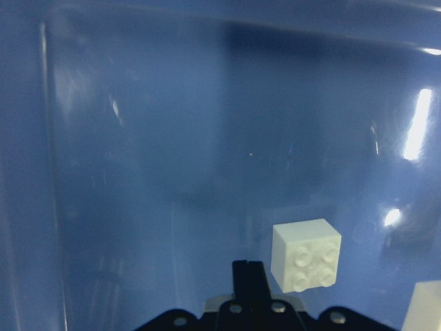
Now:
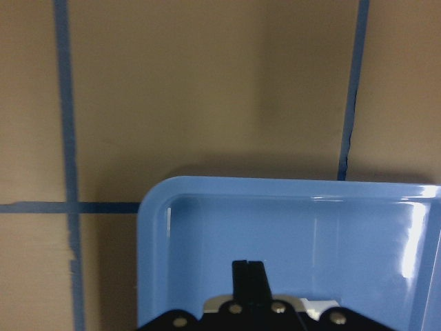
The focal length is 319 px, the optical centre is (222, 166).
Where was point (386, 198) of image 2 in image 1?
out of view
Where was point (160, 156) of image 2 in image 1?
out of view
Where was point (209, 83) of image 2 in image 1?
out of view
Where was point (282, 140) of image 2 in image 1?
out of view
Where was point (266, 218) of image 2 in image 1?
[236, 64]
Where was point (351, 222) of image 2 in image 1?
[401, 86]
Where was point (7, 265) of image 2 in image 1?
out of view
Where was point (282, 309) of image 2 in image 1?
on the gripper
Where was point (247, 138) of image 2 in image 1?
out of view
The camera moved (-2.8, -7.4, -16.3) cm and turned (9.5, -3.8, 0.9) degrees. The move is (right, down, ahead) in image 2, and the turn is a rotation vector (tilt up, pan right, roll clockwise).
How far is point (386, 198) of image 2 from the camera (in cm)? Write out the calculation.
In image 1: out of view, so can't triangulate
Depth ~ 30.1 cm
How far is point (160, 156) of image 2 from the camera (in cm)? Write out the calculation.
In image 1: out of view, so can't triangulate
Depth ~ 28.9 cm
